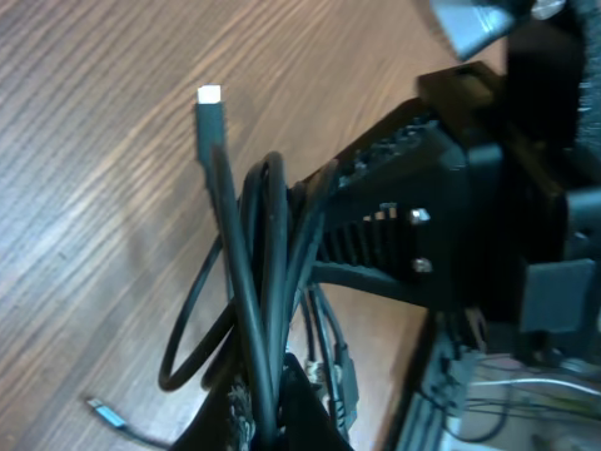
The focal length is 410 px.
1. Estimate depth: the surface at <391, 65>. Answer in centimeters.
52.9
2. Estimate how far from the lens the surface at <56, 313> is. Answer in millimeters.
267
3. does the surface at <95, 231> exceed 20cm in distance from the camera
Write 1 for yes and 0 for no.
1
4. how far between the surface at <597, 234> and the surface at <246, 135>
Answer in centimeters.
31.7
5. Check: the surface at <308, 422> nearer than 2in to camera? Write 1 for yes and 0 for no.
0
